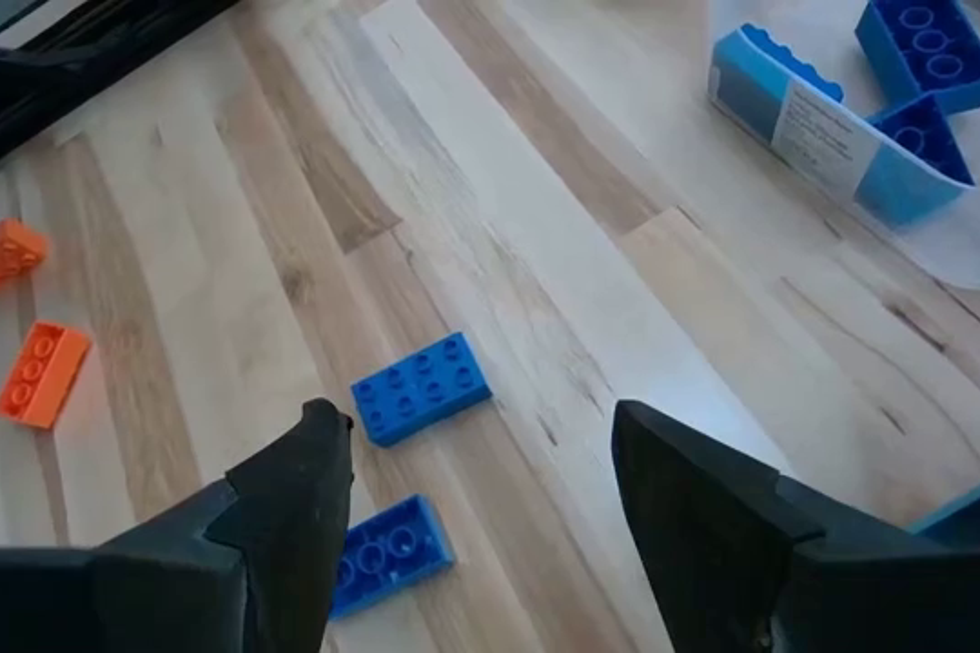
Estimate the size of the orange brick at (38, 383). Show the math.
Real span ≈ 6.4 cm
Endpoints: (20, 421), (66, 327)
Span in the image = √((66 - 20)² + (421 - 327)²) = 105 px
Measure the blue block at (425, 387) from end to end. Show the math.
Real span ≈ 6.2 cm
Endpoints: (363, 418), (476, 363)
Span in the image = √((476 - 363)² + (418 - 363)²) = 126 px
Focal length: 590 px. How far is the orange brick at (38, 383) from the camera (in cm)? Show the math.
Distance = focal length × real span / span in the image = 590 × 6.4 / 105 = 36.0 cm
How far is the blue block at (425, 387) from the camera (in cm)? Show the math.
Distance = focal length × real span / span in the image = 590 × 6.2 / 126 = 29.0 cm
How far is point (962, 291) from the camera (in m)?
0.256
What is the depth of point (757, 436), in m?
0.258
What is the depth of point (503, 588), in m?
0.266
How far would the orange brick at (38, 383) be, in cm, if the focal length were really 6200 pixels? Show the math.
Distance = focal length × real span / span in the image = 6200 × 6.4 / 105 = 377.9 cm
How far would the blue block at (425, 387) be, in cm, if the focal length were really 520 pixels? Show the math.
Distance = focal length × real span / span in the image = 520 × 6.2 / 126 = 25.6 cm
